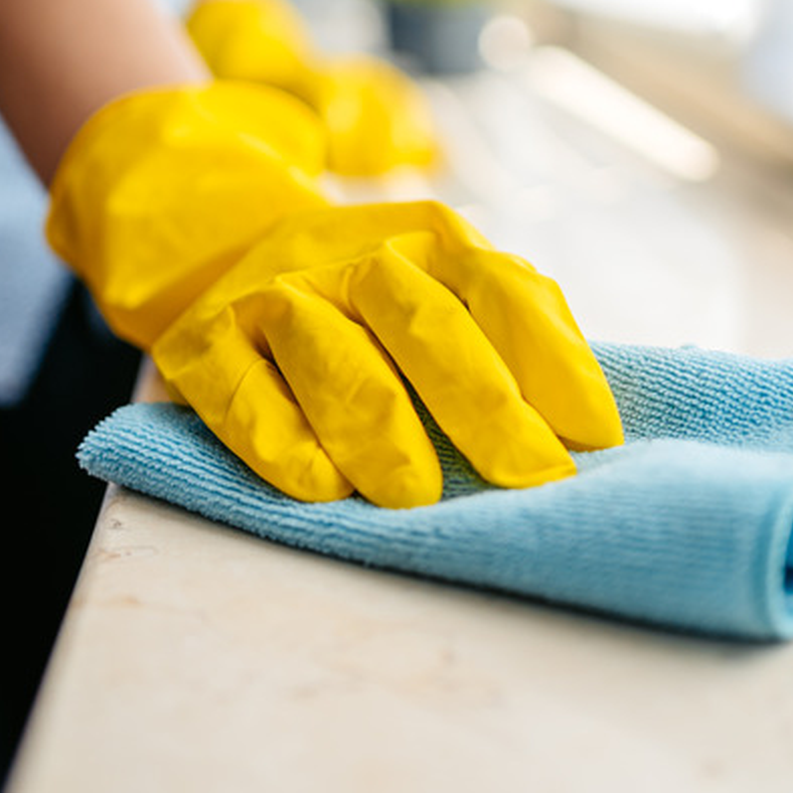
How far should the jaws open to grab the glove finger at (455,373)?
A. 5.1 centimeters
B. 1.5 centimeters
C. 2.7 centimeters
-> C.
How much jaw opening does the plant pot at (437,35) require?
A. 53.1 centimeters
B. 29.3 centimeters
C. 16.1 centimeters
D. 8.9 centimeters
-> D.
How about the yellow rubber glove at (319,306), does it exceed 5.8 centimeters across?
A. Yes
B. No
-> A.
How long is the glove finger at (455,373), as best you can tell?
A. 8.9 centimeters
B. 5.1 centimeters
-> A.
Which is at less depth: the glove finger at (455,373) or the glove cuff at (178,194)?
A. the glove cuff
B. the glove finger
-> B.
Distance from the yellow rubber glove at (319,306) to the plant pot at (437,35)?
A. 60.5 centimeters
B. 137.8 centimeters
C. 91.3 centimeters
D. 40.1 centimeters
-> C.
